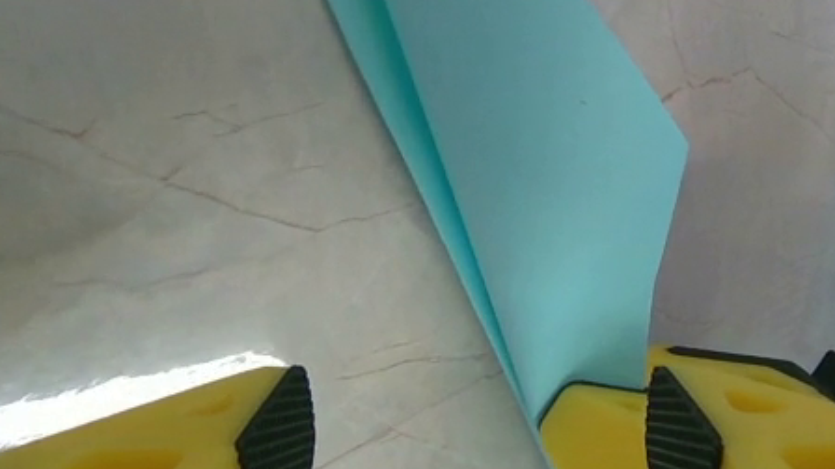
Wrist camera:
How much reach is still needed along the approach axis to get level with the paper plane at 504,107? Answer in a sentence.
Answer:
Moving straight along its axis, the tool tip reaches the level of the paper plane at 504,107 after 0.054 m.
